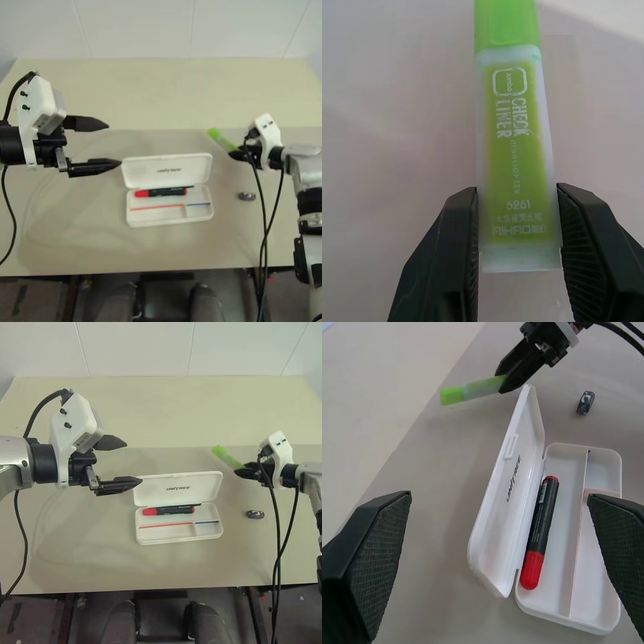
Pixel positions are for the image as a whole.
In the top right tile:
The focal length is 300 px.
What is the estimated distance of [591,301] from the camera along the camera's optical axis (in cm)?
6.4

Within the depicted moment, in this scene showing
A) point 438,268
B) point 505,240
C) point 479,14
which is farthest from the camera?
point 479,14

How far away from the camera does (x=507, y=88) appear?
96 millimetres

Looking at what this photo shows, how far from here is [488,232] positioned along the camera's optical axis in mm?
84

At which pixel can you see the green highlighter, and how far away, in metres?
(514, 139), 0.091 metres

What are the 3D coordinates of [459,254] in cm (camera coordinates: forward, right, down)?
(6.3, -0.5, 2.0)

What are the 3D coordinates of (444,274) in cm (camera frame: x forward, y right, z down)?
(6.0, -0.8, 2.3)

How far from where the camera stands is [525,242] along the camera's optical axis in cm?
8.2

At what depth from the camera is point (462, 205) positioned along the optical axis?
76 mm

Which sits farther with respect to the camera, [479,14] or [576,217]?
[479,14]

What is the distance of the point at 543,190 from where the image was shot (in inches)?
3.37

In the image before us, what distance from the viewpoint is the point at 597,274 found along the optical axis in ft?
0.199

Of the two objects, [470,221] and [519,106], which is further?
[519,106]

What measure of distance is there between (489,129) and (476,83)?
0.77 inches

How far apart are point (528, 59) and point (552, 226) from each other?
0.178ft

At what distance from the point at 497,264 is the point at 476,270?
14 mm

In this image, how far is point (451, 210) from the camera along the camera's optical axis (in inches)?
2.94
